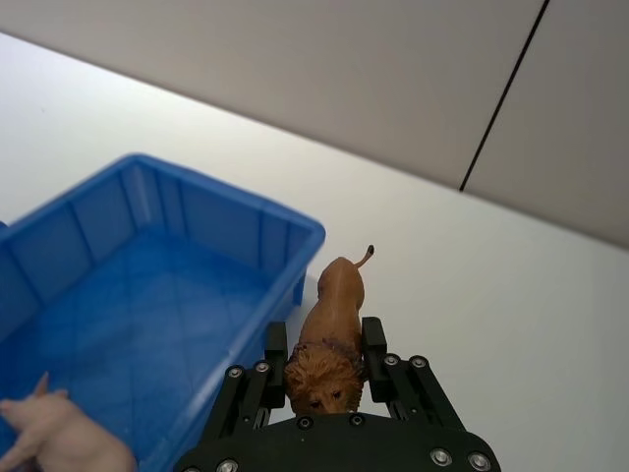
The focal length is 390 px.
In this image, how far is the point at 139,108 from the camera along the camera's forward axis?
0.514m

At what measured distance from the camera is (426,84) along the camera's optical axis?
0.417 meters

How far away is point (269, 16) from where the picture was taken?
44.9cm

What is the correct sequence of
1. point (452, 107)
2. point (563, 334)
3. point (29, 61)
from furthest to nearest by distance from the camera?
point (29, 61) → point (452, 107) → point (563, 334)

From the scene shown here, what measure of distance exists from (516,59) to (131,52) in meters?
0.510

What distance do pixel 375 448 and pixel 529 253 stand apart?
362mm

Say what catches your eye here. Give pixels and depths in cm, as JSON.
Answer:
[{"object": "brown lion doll", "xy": [330, 335], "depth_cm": 16.0}, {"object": "blue box", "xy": [118, 285], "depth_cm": 30.3}, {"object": "pale pink doll", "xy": [54, 438], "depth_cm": 19.5}]

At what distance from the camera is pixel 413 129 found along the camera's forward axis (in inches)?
17.82

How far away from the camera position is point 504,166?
16.96 inches

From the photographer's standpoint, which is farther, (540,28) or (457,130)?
(457,130)

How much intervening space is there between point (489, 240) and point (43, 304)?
0.403 metres

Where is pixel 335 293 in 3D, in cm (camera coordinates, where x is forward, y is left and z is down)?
(17.7, -1.0, 2.6)

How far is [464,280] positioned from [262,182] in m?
0.234

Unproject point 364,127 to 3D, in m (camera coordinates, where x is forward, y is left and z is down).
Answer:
(0.480, -0.063, -0.135)

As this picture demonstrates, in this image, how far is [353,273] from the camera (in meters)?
0.186

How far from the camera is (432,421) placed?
0.404 ft

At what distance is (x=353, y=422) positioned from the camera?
11.3 centimetres

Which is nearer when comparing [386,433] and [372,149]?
[386,433]
